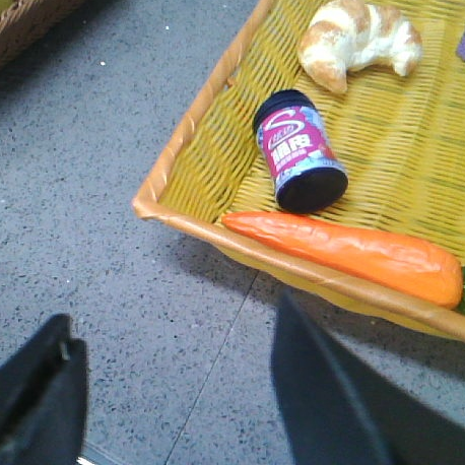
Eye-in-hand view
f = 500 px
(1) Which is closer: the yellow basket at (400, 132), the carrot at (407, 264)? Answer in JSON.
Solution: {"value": "carrot"}
